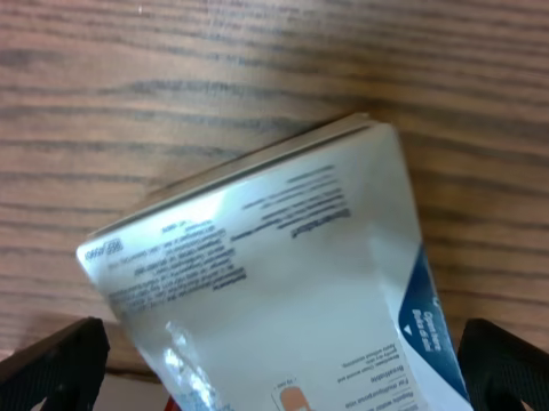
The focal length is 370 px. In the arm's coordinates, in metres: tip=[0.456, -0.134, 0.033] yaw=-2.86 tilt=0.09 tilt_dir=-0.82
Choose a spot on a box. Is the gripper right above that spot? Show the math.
Box: at (260, 275)
Spot straight below the gripper: (277, 339)
Offset right in the picture ≈ -0.004 m
Offset up in the picture ≈ 0.021 m
Picture right, in the arm's axes = (cos(yaw), sin(yaw)) = (cos(-2.86), sin(-2.86)) = (-0.961, -0.278)
Picture up, in the arm's axes = (-sin(yaw), cos(yaw)) = (0.278, -0.961)
Move = offset right × picture right + offset up × picture up = -0.004 × (-0.961, -0.278) + 0.021 × (0.278, -0.961) = (0.010, -0.019) m
Target = tip + move = (0.456, -0.134) + (0.010, -0.019) = (0.466, -0.153) m
Length of the move = √(0.010² + (-0.019)²) = 0.021 m
Lined up (within 0.02 m)? 0.021 ≥ 0.02, so no
